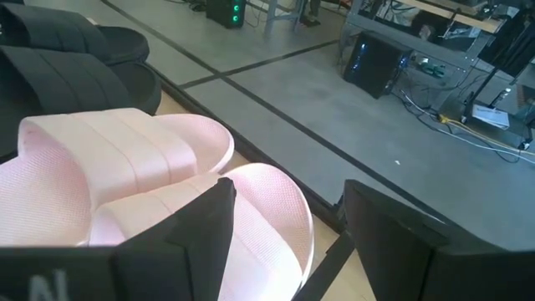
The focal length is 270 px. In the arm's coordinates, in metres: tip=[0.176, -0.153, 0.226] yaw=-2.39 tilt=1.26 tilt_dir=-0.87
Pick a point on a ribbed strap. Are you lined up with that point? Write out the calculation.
Ribbed strap: pixel (135, 158)
Where the gripper would land, going straight down: (269, 261)
Error right in the image ≈ -0.085 m
Error up in the image ≈ 0.049 m
Image right, in the arm's axes = (cos(yaw), sin(yaw)) = (cos(-2.39), sin(-2.39)) = (-0.731, -0.683)
Image up, in the arm's axes = (-sin(yaw), cos(yaw)) = (0.683, -0.731)
Move = error right × image right + error up × image up = -0.085 × (-0.731, -0.683) + 0.049 × (0.683, -0.731) = (0.096, 0.022) m
Goal = tip + move = (0.176, -0.153) + (0.096, 0.022) = (0.272, -0.131) m
Length of the move = √(0.096² + 0.022²) = 0.098 m
Lined up (within 0.02 m)? 0.098 ≥ 0.02, so no
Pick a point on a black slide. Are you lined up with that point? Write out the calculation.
Black slide: pixel (38, 28)
Where the gripper would land, going straight down: (269, 261)
Error right in the image ≈ -0.224 m
Error up in the image ≈ 0.193 m
Image right, in the arm's axes = (cos(yaw), sin(yaw)) = (cos(-2.39), sin(-2.39)) = (-0.731, -0.683)
Image up, in the arm's axes = (-sin(yaw), cos(yaw)) = (0.683, -0.731)
Move = error right × image right + error up × image up = -0.224 × (-0.731, -0.683) + 0.193 × (0.683, -0.731) = (0.296, 0.012) m
Goal = tip + move = (0.176, -0.153) + (0.296, 0.012) = (0.472, -0.141) m
Length of the move = √(0.296² + 0.012²) = 0.296 m
Lined up (within 0.02 m)? 0.296 ≥ 0.02, so no
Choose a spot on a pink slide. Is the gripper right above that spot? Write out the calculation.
Pink slide: pixel (99, 157)
Where the gripper would land, going straight down: (269, 261)
Error right in the image ≈ -0.103 m
Error up in the image ≈ 0.044 m
Image right, in the arm's axes = (cos(yaw), sin(yaw)) = (cos(-2.39), sin(-2.39)) = (-0.731, -0.683)
Image up, in the arm's axes = (-sin(yaw), cos(yaw)) = (0.683, -0.731)
Move = error right × image right + error up × image up = -0.103 × (-0.731, -0.683) + 0.044 × (0.683, -0.731) = (0.105, 0.038) m
Goal = tip + move = (0.176, -0.153) + (0.105, 0.038) = (0.281, -0.115) m
Length of the move = √(0.105² + 0.038²) = 0.112 m
Lined up (within 0.02 m)? 0.112 ≥ 0.02, so no
